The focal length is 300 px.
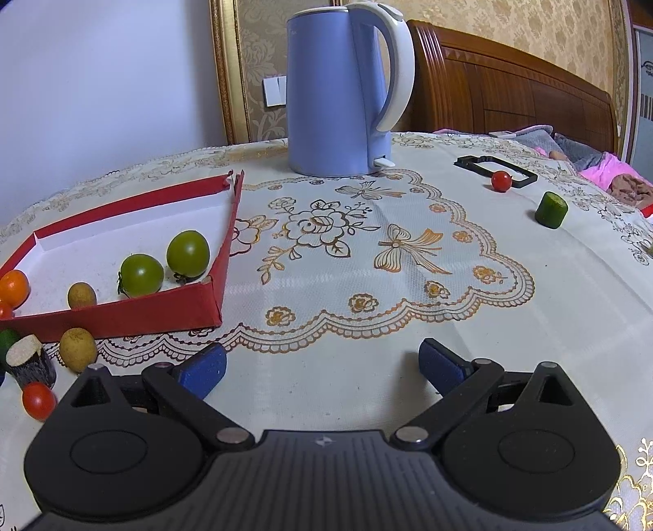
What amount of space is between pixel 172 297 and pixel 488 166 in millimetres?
466

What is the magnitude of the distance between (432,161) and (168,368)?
17.72 inches

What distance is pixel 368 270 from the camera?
216 millimetres

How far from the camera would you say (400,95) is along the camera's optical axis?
291 millimetres

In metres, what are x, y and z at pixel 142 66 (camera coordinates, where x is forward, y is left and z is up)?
(0.649, 0.554, 0.629)

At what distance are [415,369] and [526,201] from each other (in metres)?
0.287

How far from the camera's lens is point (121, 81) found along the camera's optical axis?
649 millimetres

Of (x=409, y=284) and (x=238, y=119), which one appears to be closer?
(x=409, y=284)

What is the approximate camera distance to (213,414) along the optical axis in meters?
0.064

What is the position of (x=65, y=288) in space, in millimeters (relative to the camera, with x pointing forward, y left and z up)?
(218, 252, -15)

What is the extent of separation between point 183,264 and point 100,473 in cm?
18.1

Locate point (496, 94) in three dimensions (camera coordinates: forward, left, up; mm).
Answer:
(883, -663, 681)

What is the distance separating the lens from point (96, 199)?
1.395ft

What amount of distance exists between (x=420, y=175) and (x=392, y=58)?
0.524ft

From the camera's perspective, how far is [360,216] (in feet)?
0.917

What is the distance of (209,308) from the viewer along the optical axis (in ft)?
0.556

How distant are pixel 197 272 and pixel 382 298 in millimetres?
131

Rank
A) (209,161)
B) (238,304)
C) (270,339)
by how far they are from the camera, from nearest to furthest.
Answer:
1. (270,339)
2. (238,304)
3. (209,161)

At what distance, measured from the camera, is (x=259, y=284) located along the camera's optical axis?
21.1 cm

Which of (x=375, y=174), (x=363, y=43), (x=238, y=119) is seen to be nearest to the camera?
(x=363, y=43)

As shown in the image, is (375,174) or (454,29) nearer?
(375,174)

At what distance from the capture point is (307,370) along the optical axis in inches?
5.96

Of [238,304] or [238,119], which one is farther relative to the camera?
[238,119]
